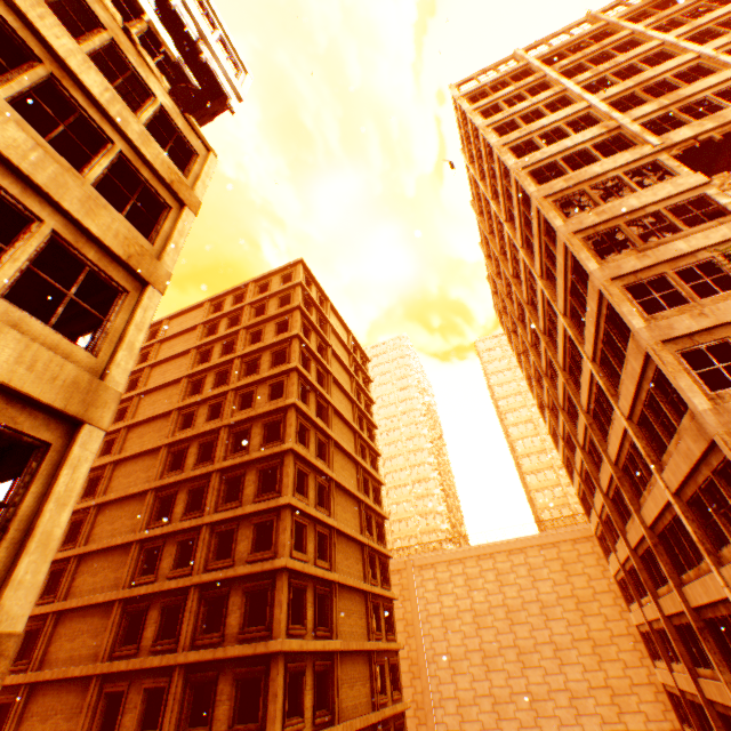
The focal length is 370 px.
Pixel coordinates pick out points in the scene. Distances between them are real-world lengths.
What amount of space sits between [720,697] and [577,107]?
27.5 metres

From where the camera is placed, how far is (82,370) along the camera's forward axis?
5.16 meters

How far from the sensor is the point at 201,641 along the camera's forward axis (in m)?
16.6

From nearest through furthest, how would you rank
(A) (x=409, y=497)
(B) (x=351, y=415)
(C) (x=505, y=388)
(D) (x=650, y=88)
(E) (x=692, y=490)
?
(E) (x=692, y=490) < (D) (x=650, y=88) < (B) (x=351, y=415) < (A) (x=409, y=497) < (C) (x=505, y=388)

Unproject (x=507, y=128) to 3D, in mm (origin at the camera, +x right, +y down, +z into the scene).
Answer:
(8845, -14742, 22734)

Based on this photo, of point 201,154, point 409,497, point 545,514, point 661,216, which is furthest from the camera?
point 409,497

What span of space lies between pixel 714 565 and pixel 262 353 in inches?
999

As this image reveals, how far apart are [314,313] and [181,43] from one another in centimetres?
1988

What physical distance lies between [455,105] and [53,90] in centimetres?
2942

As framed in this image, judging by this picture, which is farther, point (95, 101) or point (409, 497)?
point (409, 497)

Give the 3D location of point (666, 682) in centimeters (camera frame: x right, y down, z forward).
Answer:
(1806, 1902, 2194)

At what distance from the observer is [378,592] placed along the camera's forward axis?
25.3 metres

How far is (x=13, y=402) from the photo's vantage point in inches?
173

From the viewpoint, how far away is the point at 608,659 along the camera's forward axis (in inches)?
1529

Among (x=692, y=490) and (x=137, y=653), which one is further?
(x=137, y=653)

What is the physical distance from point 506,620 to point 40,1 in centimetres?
5754

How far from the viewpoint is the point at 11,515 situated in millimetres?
4094

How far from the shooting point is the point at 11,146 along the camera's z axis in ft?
17.1

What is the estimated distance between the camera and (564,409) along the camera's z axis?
25.5m

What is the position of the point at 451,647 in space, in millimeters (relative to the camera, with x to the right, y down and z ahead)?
(10529, 34375, 44625)

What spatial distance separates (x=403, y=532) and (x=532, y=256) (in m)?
55.2

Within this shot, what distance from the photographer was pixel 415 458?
2773 inches

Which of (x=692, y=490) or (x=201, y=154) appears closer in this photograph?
(x=201, y=154)
